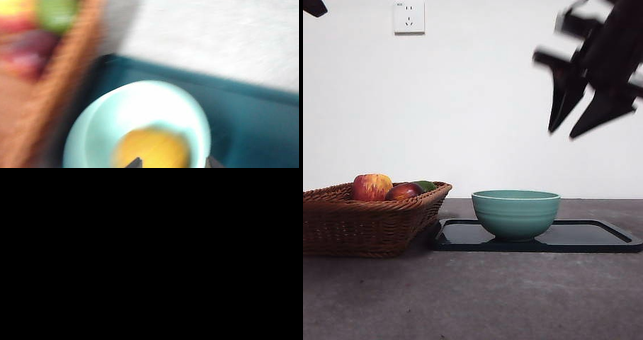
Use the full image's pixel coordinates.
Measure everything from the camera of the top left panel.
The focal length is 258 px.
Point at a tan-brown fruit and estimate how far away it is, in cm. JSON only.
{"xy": [152, 157], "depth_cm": 23.0}
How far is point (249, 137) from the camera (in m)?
0.26
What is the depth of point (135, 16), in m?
0.34
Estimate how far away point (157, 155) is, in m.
0.23
